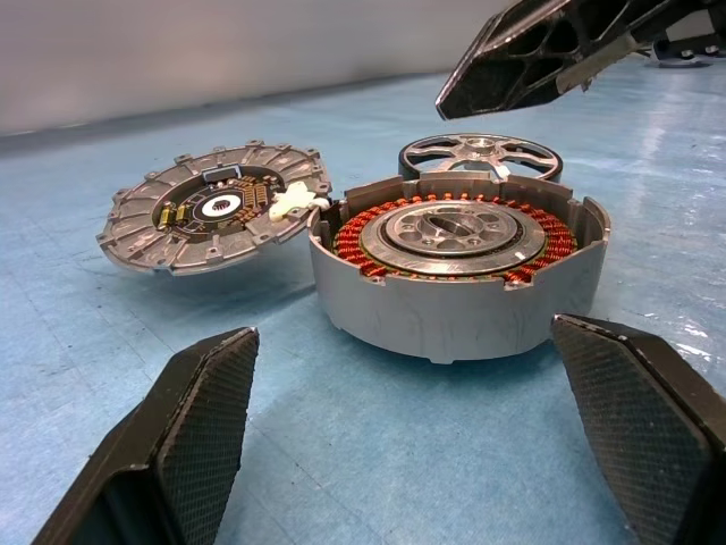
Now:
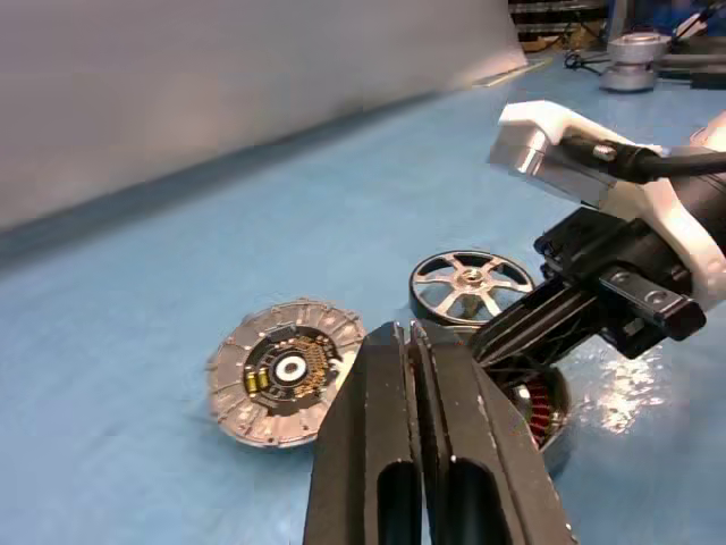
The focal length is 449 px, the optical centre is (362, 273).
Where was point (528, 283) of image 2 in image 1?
[552, 158]
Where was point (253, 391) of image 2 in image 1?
[164, 223]
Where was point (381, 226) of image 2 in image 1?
[383, 141]
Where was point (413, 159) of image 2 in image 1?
[430, 102]
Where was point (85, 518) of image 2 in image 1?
out of view
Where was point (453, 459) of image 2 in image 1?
on the gripper
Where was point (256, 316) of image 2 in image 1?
[196, 158]
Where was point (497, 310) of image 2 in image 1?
[510, 173]
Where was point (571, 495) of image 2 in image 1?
hidden
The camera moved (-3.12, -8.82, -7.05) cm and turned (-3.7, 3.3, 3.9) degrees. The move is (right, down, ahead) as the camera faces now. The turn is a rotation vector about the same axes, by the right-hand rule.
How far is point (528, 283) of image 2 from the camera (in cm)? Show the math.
Same point in image 1: (552, 158)
Lens distortion: small
Without the rotation = (552, 158) rotated by (3.7, -3.3, -3.9) degrees = (516, 118)
Parallax in y = 118 − 283 = -165 px
Pixels from centre = 118 − 273 = -155 px
Depth = (focal length × move down − pixels from centre × move ahead) ÷ parallax = (449 × (-8.82) − (-155) × (-7.05)) ÷ (-165) = (-3960.18 − 1092.75) ÷ (-165) = -5052.93 ÷ (-165) = 30.6 cm
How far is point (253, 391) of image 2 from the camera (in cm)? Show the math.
Same point in image 1: (164, 223)
Lens distortion: small
Without the rotation = (164, 223) rotated by (3.7, -3.3, -3.9) degrees = (126, 207)
Parallax in y = 207 − 391 = -184 px
Pixels from centre = 207 − 273 = -66 px
Depth = (focal length × move down − pixels from centre × move ahead) ÷ parallax = (449 × (-8.82) − (-66) × (-7.05)) ÷ (-184) = (-3960.18 − 465.3) ÷ (-184) = -4425.48 ÷ (-184) = 24.1 cm
